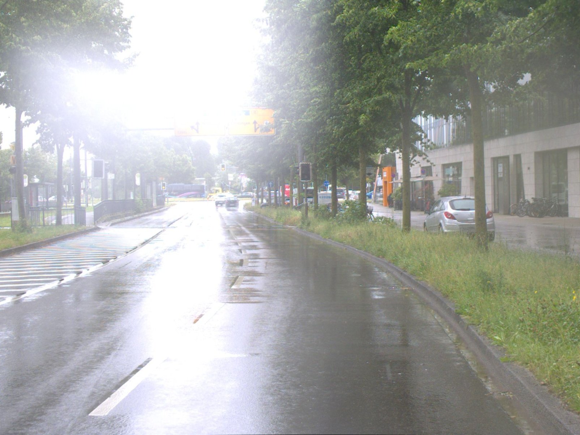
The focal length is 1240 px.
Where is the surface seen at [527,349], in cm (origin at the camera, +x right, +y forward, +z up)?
(200, 1043, -110)

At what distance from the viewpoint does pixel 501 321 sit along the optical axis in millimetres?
12637

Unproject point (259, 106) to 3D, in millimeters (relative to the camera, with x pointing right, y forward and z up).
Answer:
(-1975, 78829, 6990)

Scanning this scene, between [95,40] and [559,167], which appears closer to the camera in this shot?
[95,40]

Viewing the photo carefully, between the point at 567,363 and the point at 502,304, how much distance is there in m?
4.11

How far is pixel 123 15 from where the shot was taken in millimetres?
45272

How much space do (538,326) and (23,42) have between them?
21956mm

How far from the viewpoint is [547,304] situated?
13.6m

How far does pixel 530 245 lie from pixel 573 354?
472 inches

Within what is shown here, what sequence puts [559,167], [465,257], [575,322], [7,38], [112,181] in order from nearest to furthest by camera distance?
[575,322] → [465,257] → [7,38] → [559,167] → [112,181]

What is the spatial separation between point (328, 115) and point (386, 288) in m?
14.1

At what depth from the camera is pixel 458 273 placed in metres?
18.9

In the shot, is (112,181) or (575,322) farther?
(112,181)

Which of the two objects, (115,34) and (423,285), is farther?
(115,34)

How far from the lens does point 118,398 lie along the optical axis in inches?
380

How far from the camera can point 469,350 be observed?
14.5 metres

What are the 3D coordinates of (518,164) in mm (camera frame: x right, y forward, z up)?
(13853, 75147, 3209)

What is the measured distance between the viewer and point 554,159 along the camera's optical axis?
70.5m

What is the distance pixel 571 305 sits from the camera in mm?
12454

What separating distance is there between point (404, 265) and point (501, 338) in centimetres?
1318

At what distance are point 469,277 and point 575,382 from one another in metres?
9.77

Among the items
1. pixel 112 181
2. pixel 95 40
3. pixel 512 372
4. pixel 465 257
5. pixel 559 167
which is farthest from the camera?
pixel 112 181

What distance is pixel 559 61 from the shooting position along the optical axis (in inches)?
676
